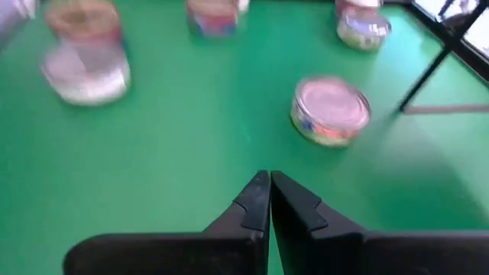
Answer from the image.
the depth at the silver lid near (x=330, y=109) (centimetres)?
27.5 centimetres.
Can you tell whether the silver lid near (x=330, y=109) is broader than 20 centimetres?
Nope.
